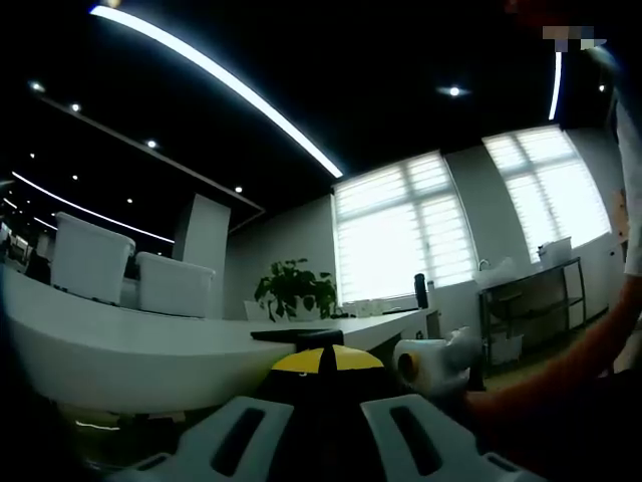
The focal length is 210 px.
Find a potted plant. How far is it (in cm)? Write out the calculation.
Position in the image: (293, 288)
Endpoints: (254, 291), (333, 287)
Size in pixels = sqrt((333 - 254)**2 + (291 - 287)**2) = 79 px
True size ~ 41.6 cm
Depth = focal length * true size / size in pixels = 210 * 41.6 / 79 = 110.6 cm
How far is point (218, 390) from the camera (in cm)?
6.2
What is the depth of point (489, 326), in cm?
143.2
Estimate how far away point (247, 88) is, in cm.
144.9
